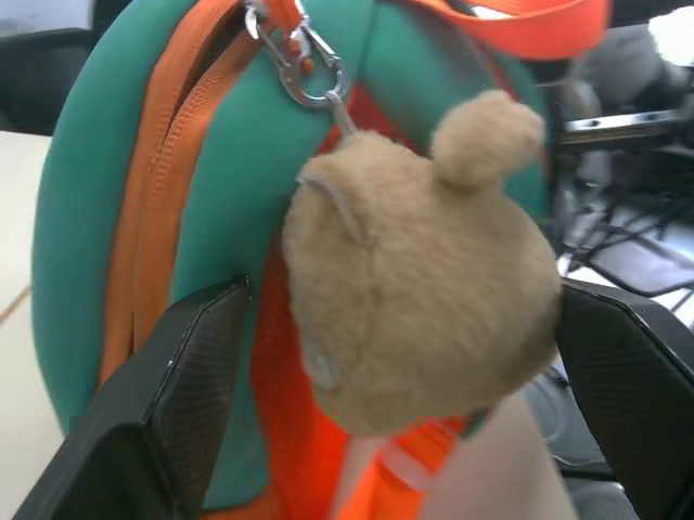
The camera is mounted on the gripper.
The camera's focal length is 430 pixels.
Q1. how much farther is the point at column 116, row 64 compared to the point at column 617, row 355
A1. 0.020 metres

Q2. Can you measure the point at column 352, row 204 to the point at column 116, row 64?
A2. 0.062 metres

Q3. please estimate depth for the point at column 373, row 217
A3. 0.081 metres

